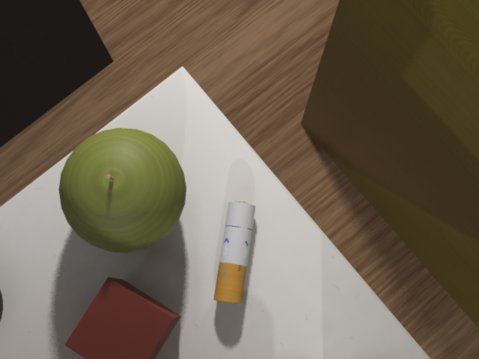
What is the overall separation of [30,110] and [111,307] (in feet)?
2.39

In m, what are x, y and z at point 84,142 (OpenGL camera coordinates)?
(-0.093, 0.022, -0.385)

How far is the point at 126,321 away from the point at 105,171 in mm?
89

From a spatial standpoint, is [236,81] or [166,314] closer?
[166,314]

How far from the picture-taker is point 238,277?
40.8cm

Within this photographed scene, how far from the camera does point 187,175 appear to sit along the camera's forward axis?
0.44 meters

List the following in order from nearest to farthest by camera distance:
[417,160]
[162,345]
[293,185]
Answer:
[162,345] < [417,160] < [293,185]

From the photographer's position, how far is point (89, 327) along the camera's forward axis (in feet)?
1.23

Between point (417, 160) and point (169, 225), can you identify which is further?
point (417, 160)

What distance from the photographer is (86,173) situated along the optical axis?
14.46 inches

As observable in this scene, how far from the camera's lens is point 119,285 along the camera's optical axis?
37.9 cm

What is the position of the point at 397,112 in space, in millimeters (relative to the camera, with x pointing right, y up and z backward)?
(172, 73, -695)

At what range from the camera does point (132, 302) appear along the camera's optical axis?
14.84 inches

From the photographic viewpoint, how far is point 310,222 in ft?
1.41

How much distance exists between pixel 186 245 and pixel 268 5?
30.19 inches

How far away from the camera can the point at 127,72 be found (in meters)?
1.09
